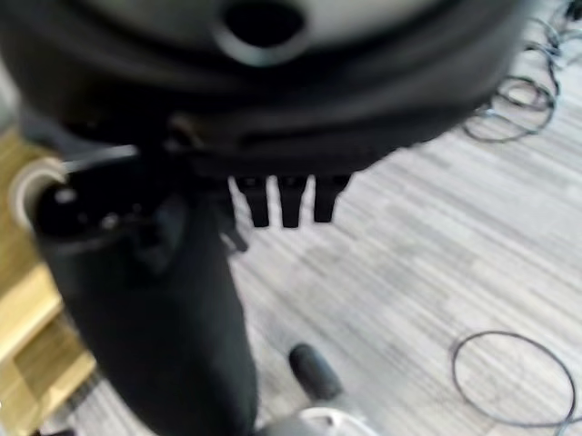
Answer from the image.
**does the surface at x=362, y=246 exceed 400 mm in distance from the camera
(Y/N)**
Y

**i need the depth for the surface at x=485, y=238
In millimetres, please. Roughly is fine.**
620

**For my depth test, please say which of the surface at x=67, y=366 and the surface at x=196, y=283 is the farther object.**
surface at x=67, y=366

**Distance of the surface at x=485, y=238 relative to the surface at x=196, y=283 in millimetres? Roughly is fine.**
718

